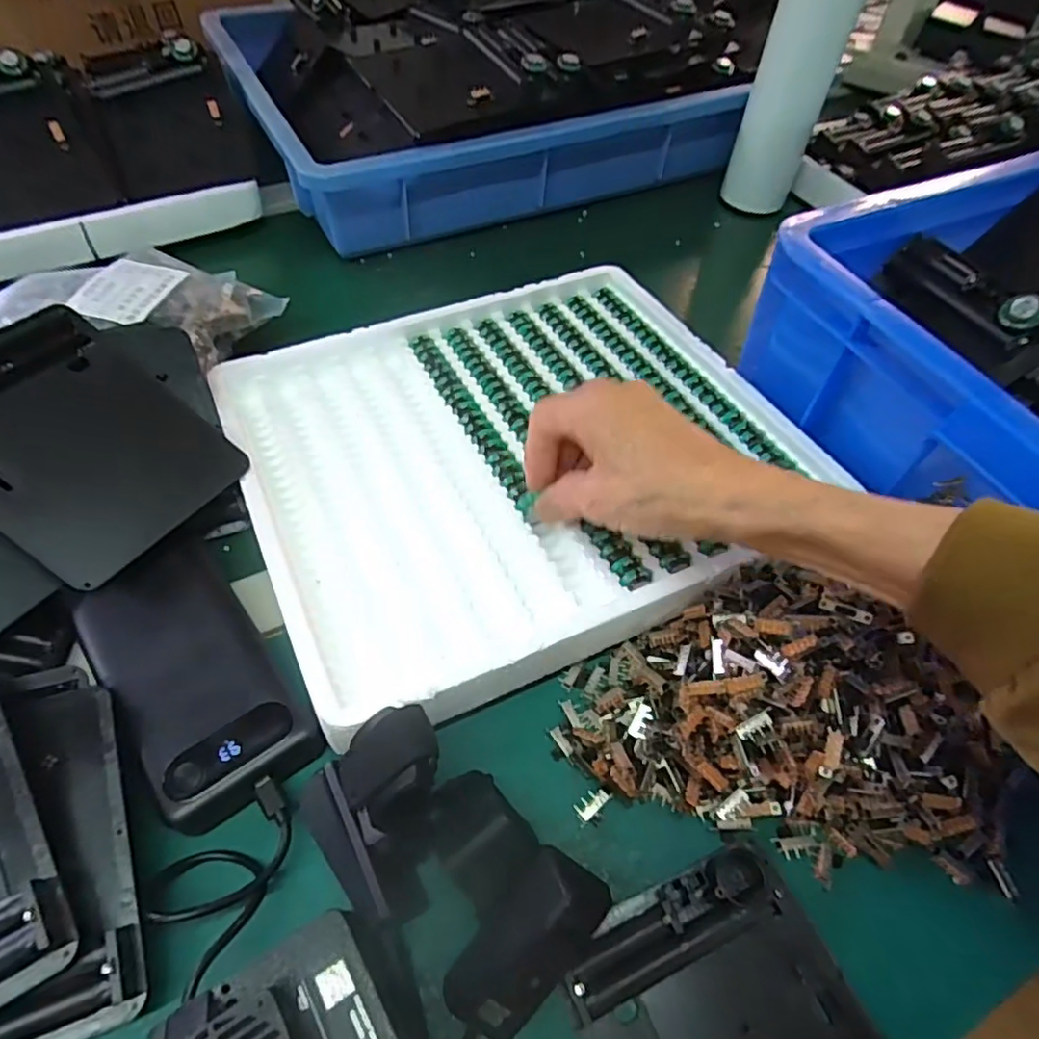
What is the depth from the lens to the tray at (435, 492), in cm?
38.0
